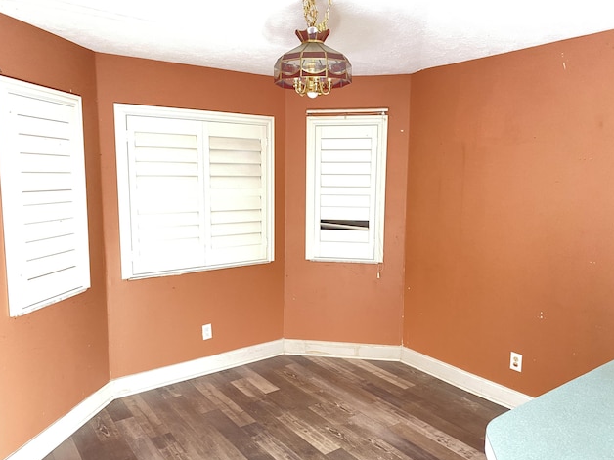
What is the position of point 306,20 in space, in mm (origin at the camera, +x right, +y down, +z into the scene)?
(-3, -1064, 2267)

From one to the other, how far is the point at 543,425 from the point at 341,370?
2.58 meters

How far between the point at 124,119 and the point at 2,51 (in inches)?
34.5

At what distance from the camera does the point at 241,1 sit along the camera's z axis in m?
2.12

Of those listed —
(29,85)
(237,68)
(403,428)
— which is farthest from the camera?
(237,68)

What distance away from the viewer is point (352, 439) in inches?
106

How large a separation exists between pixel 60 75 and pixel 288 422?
2.53 meters

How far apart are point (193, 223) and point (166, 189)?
316 mm

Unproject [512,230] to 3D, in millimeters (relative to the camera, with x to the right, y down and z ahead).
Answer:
(1358, 7, 2961)

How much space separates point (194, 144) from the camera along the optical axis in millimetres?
3296

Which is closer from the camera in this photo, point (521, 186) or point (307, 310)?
point (521, 186)

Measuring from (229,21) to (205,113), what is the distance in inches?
40.6

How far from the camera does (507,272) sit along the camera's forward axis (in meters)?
3.00

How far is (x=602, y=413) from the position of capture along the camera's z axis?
48.7 inches

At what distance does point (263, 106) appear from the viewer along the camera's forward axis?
3.63 meters

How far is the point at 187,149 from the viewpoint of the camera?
327cm

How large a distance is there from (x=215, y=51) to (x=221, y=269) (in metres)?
1.61

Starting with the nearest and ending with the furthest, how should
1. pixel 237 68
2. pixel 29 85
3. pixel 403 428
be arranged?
pixel 29 85
pixel 403 428
pixel 237 68

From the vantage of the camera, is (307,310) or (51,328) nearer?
(51,328)

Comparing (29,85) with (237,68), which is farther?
(237,68)

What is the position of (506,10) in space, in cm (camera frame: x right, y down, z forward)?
(98, -108, 220)

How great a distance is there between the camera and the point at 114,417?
2923mm

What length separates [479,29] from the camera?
2.49 meters
